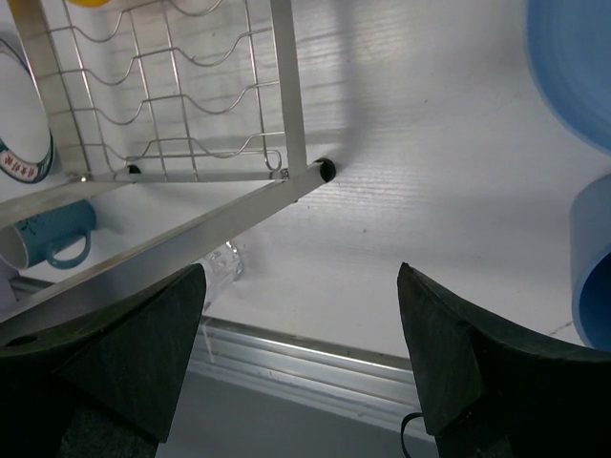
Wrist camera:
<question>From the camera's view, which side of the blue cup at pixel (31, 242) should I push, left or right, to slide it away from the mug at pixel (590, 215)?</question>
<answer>right</answer>
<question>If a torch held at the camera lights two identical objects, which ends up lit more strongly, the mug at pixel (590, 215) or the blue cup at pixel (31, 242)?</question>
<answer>the mug</answer>
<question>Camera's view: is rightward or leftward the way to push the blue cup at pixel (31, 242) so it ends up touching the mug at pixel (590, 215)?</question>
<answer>rightward</answer>
